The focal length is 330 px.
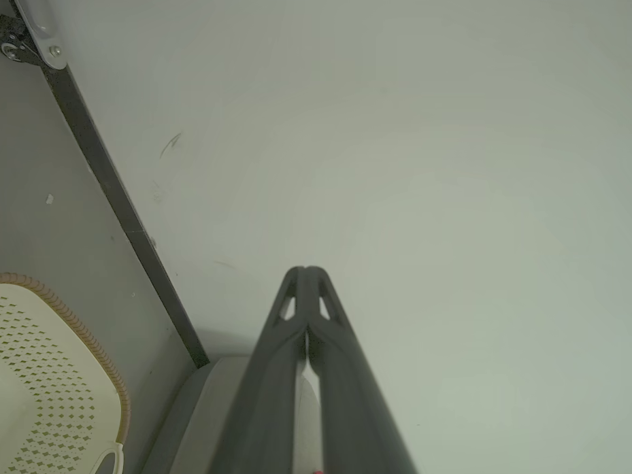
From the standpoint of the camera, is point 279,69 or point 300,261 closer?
point 279,69

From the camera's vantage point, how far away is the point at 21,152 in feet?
1.517

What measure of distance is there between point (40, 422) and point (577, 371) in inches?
41.80

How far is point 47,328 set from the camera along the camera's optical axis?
1.252 ft

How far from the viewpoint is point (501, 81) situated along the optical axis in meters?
0.457

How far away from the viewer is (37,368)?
16.41 inches

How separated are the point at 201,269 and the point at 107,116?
1.135 ft

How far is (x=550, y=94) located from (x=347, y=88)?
0.291 m

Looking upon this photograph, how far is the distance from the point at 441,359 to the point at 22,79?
0.992 m

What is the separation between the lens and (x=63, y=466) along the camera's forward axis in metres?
0.393

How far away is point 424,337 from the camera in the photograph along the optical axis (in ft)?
2.539

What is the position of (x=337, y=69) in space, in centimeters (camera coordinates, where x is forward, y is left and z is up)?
(46.9, -3.3, 24.2)

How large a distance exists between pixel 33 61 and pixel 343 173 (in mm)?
499

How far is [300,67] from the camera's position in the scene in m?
0.471

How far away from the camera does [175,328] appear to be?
32.20 inches

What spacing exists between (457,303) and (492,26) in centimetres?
51.5

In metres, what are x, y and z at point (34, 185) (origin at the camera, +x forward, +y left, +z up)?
(0.480, 0.429, 0.078)

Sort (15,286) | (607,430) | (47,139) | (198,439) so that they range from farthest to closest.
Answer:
(607,430)
(198,439)
(47,139)
(15,286)

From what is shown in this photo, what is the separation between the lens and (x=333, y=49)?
45.4 centimetres

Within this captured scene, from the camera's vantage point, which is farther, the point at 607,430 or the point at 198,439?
the point at 607,430

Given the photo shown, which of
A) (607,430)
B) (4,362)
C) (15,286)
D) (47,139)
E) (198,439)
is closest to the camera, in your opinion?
(15,286)

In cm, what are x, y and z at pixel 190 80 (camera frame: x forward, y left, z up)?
(49.3, 19.1, 24.0)
